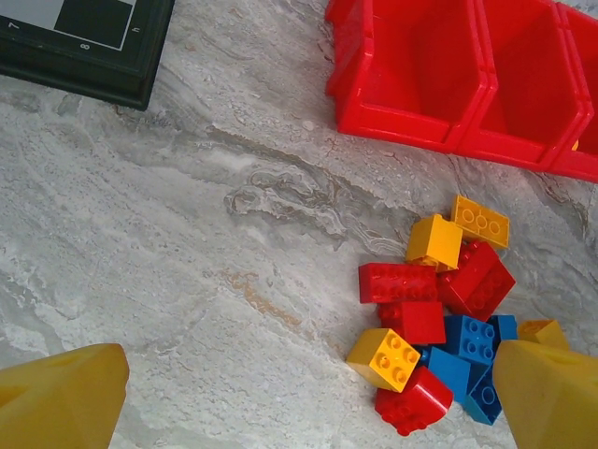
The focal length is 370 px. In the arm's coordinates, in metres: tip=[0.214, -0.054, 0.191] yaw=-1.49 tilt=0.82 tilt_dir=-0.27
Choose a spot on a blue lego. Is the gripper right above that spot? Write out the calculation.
Blue lego: at (470, 337)
Spot straight below the gripper: (217, 349)
Offset right in the image ≈ 0.191 m
Offset up in the image ≈ 0.010 m
Image right, in the arm's axes = (cos(yaw), sin(yaw)) = (cos(-1.49), sin(-1.49)) = (0.081, -0.997)
Image up, in the arm's axes = (-sin(yaw), cos(yaw)) = (0.997, 0.081)
Move = offset right × image right + offset up × image up = 0.191 × (0.081, -0.997) + 0.010 × (0.997, 0.081) = (0.025, -0.190) m
Target = tip + move = (0.214, -0.054) + (0.025, -0.190) = (0.239, -0.244) m
Length of the move = √(0.025² + (-0.190)²) = 0.192 m
Lined up (within 0.02 m)? 0.192 ≥ 0.02, so no
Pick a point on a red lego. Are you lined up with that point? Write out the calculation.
Red lego: at (424, 401)
Spot straight below the gripper: (217, 349)
Offset right in the image ≈ 0.142 m
Offset up in the image ≈ -0.035 m
Image right, in the arm's axes = (cos(yaw), sin(yaw)) = (cos(-1.49), sin(-1.49)) = (0.081, -0.997)
Image up, in the arm's axes = (-sin(yaw), cos(yaw)) = (0.997, 0.081)
Move = offset right × image right + offset up × image up = 0.142 × (0.081, -0.997) + (-0.035) × (0.997, 0.081) = (-0.023, -0.144) m
Target = tip + move = (0.214, -0.054) + (-0.023, -0.144) = (0.191, -0.198) m
Length of the move = √((-0.023)² + (-0.144)²) = 0.146 m
Lined up (within 0.02 m)? 0.146 ≥ 0.02, so no
